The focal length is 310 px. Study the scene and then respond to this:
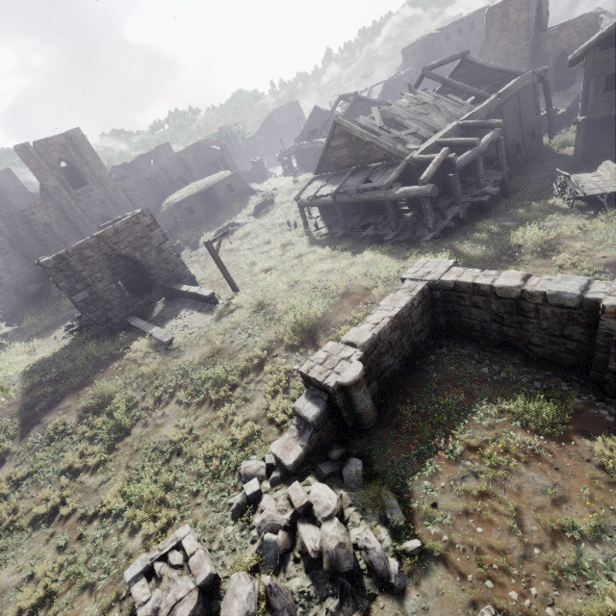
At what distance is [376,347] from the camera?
849 centimetres

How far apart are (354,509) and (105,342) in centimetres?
1419

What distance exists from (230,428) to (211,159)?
134 ft

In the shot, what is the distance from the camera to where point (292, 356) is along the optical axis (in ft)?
38.3

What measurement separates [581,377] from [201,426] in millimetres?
10825

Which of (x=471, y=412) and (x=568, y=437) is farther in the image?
(x=471, y=412)

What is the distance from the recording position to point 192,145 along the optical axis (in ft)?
198

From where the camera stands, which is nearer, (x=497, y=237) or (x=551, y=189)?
(x=497, y=237)

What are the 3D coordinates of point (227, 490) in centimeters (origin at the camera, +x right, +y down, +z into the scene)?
(-203, 460, 777)

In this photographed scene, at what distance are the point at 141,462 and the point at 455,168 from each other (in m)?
18.5

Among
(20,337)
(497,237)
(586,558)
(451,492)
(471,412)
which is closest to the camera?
(586,558)

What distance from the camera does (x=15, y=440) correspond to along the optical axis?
1176 cm

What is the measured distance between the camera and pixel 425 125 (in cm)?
1916

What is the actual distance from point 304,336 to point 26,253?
32295 mm

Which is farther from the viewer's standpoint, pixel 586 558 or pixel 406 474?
pixel 406 474

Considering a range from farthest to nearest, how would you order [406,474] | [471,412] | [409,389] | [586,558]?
[409,389] → [471,412] → [406,474] → [586,558]

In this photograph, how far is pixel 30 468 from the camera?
1030 centimetres

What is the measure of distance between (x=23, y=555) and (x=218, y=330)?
8.49 meters

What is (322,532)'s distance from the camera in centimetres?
600

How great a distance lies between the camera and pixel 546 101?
78.5ft

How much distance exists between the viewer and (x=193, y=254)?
27.3 meters

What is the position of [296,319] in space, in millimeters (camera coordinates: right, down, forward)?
(-472, 472, 13133)

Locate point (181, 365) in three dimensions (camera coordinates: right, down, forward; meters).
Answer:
(-5.18, 2.34, 12.60)
